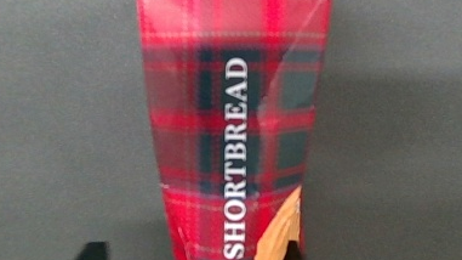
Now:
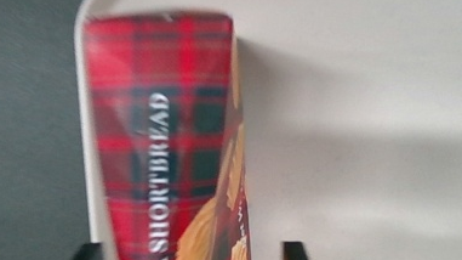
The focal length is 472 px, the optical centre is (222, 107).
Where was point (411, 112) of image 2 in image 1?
out of view
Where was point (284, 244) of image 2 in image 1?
on the gripper
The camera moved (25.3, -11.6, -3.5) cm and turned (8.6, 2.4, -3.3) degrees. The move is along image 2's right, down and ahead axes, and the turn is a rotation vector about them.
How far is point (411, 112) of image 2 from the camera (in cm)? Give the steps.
Match in image 1: out of view, so can't triangulate
Depth by eye ≈ 22.0 cm
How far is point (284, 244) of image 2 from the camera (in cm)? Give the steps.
Match in image 1: it moves with the camera, so can't triangulate
Depth by eye ≈ 15.1 cm
